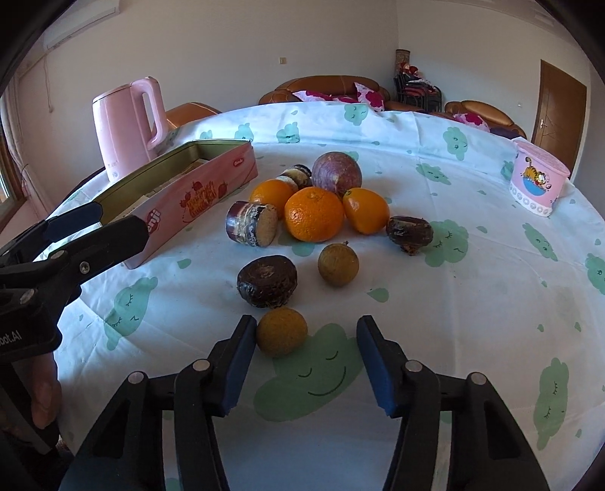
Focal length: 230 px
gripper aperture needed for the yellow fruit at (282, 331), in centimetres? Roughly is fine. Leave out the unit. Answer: 3
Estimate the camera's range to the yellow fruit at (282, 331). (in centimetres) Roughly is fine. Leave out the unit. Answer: 11
